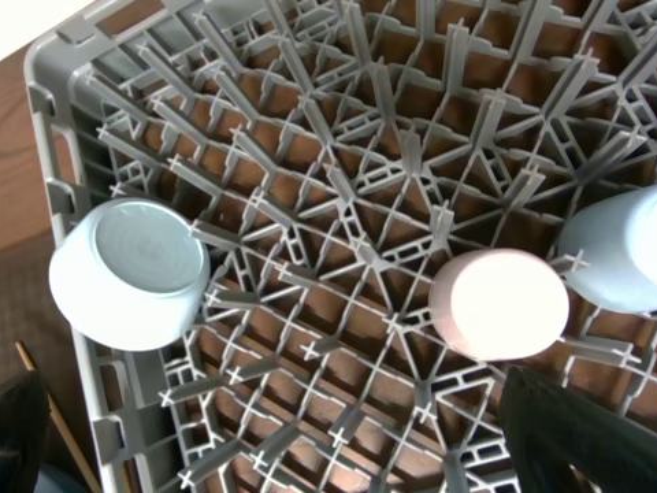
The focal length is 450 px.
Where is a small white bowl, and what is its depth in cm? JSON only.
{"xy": [127, 273], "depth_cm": 29.4}
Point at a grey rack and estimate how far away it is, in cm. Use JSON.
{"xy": [371, 137], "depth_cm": 37.1}
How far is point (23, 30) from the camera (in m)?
0.510
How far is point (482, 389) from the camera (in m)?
0.315
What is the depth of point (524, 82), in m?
0.343
